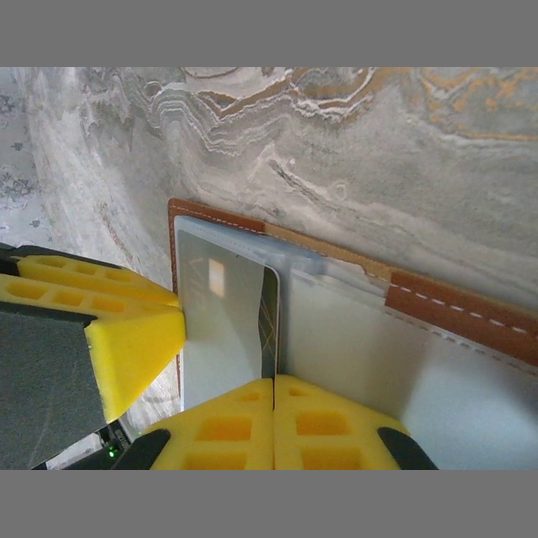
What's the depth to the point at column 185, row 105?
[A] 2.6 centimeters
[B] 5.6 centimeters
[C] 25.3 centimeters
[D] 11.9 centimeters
D
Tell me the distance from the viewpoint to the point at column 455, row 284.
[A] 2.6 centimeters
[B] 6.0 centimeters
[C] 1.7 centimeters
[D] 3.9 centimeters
B
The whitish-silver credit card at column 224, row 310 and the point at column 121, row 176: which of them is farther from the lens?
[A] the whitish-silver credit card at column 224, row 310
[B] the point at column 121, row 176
B
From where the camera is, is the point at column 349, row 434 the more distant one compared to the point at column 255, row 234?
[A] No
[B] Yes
A
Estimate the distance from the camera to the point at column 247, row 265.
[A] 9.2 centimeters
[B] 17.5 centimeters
A
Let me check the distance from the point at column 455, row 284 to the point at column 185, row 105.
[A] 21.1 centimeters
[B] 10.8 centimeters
B
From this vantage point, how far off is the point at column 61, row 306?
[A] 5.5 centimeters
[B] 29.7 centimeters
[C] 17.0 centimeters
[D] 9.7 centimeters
D
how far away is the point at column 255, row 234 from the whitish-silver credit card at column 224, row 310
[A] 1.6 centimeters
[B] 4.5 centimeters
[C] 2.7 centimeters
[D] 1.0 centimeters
C
